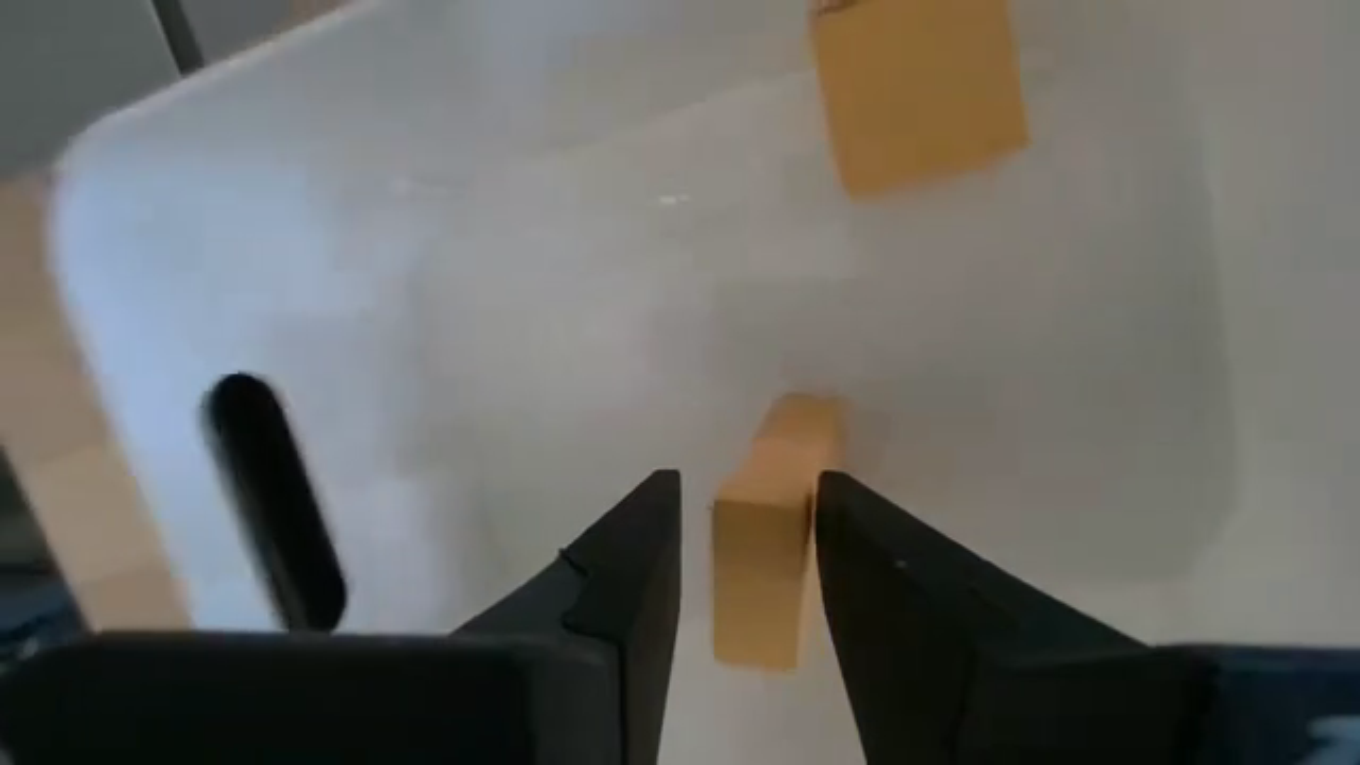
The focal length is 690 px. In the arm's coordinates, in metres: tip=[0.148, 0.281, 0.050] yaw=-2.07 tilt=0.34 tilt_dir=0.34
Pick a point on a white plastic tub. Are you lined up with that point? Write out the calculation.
White plastic tub: at (532, 277)
Spot straight below the gripper: (750, 510)
Gap right in the image ≈ -0.059 m
Gap up in the image ≈ 0.039 m
Image right, in the arm's axes = (cos(yaw), sin(yaw)) = (cos(-2.07), sin(-2.07)) = (-0.479, -0.878)
Image up, in the arm's axes = (-sin(yaw), cos(yaw)) = (0.878, -0.479)
Move = gap right × image right + gap up × image up = -0.059 × (-0.479, -0.878) + 0.039 × (0.878, -0.479) = (0.063, 0.033) m
Target = tip + move = (0.148, 0.281) + (0.063, 0.033) = (0.211, 0.314) m
Length of the move = √(0.063² + 0.033²) = 0.071 m
Lined up (within 0.02 m)? 0.071 ≥ 0.02, so no
